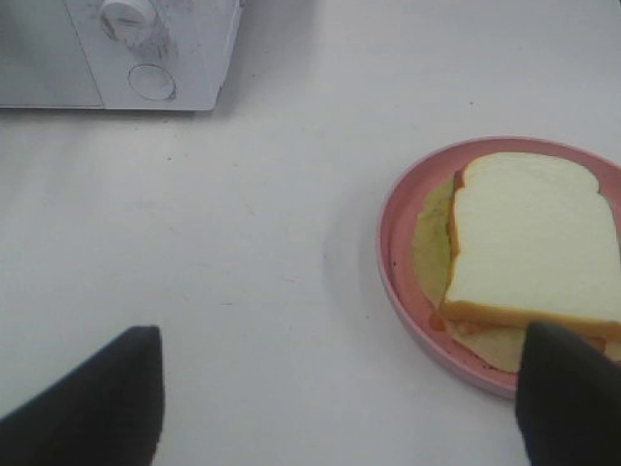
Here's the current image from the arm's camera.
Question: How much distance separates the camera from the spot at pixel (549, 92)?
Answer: Around 21.6 inches.

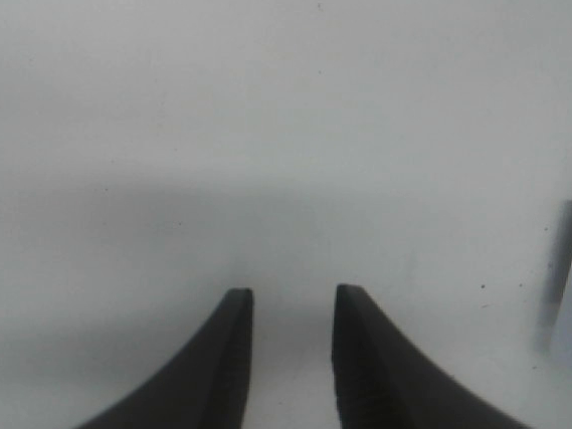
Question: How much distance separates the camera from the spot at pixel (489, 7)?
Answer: Around 9.5 inches.

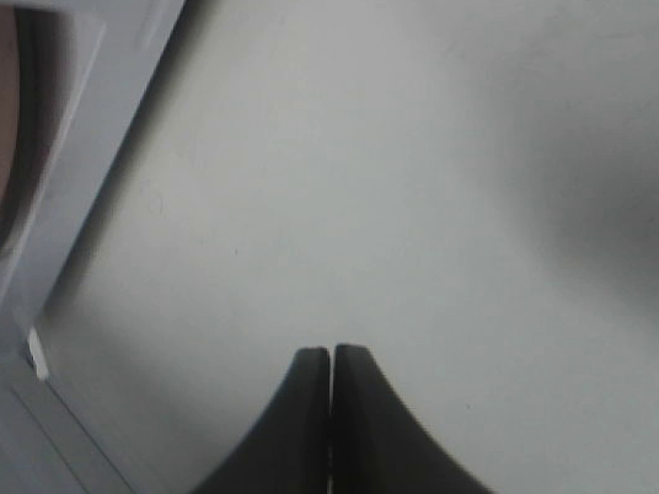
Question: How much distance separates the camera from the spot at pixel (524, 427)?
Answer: Around 7.2 inches.

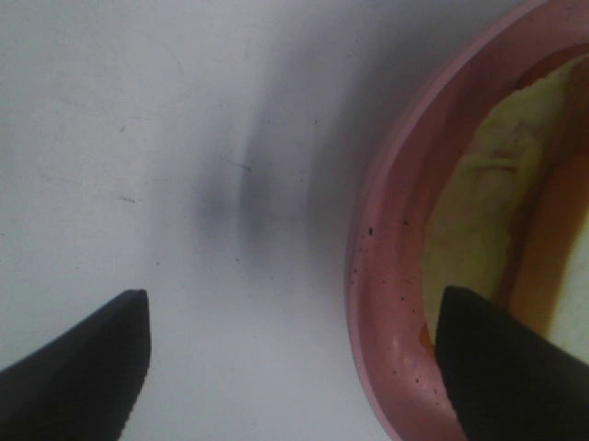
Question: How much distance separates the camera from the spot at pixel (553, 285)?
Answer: Around 5.5 inches.

